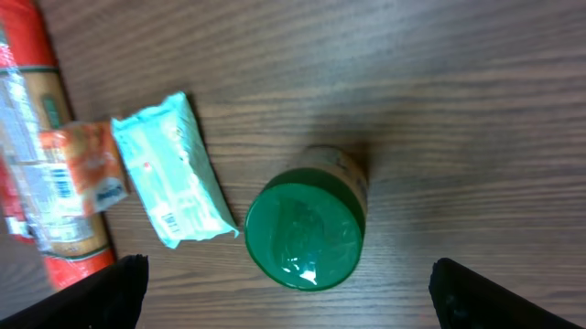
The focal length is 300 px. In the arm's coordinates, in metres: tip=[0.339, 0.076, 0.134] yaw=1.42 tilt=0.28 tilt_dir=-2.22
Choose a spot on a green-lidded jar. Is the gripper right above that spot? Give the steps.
Green-lidded jar: pixel (306, 217)
Going straight down, the gripper lands at: (319, 199)
Error right in the image: about -0.006 m
Error up in the image: about -0.011 m
Image right, in the arm's axes = (cos(yaw), sin(yaw)) = (cos(1.42), sin(1.42)) = (0.150, 0.989)
Image up, in the arm's axes = (-sin(yaw), cos(yaw)) = (-0.989, 0.150)
Move = error right * image right + error up * image up = -0.006 * (0.150, 0.989) + (-0.011) * (-0.989, 0.150) = (0.010, -0.008) m
Goal = tip + move = (0.339, 0.076) + (0.010, -0.008) = (0.349, 0.068) m
Length of the move = sqrt(0.010^2 + (-0.008)^2) = 0.013 m
Lined up (within 0.02 m)? 0.013 < 0.02, so yes
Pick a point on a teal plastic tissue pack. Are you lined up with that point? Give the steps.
Teal plastic tissue pack: pixel (157, 138)
Going straight down, the gripper lands at: (319, 199)
Error right in the image: about -0.138 m
Error up in the image: about 0.011 m
Image right, in the arm's axes = (cos(yaw), sin(yaw)) = (cos(1.42), sin(1.42)) = (0.150, 0.989)
Image up, in the arm's axes = (-sin(yaw), cos(yaw)) = (-0.989, 0.150)
Move = error right * image right + error up * image up = -0.138 * (0.150, 0.989) + 0.011 * (-0.989, 0.150) = (-0.032, -0.135) m
Goal = tip + move = (0.339, 0.076) + (-0.032, -0.135) = (0.307, -0.059) m
Length of the move = sqrt((-0.032)^2 + (-0.135)^2) = 0.139 m
Lined up (within 0.02 m)? 0.139 >= 0.02, so no
